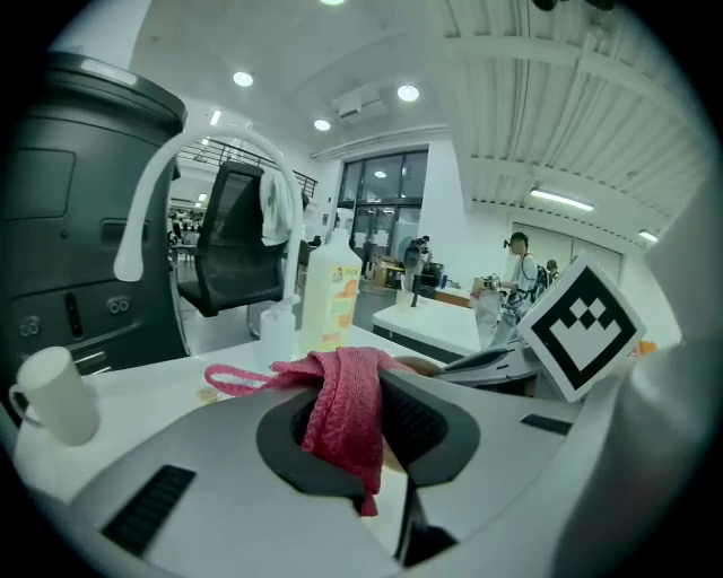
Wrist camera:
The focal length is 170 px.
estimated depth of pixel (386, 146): 15 feet.
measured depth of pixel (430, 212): 14 feet.
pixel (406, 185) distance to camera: 16 feet.
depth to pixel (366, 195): 18 feet.
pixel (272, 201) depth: 2 feet.
